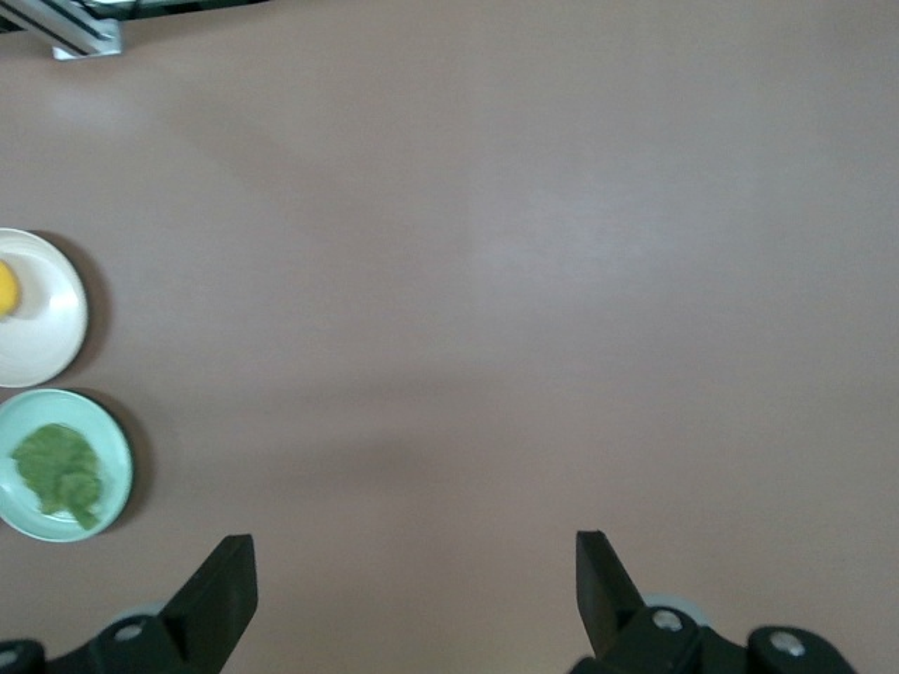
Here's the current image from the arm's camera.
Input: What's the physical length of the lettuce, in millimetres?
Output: Roughly 141mm at its longest.
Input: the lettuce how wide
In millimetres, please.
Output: Around 89mm across.
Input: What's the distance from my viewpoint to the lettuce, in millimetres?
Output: Its depth is about 676mm.
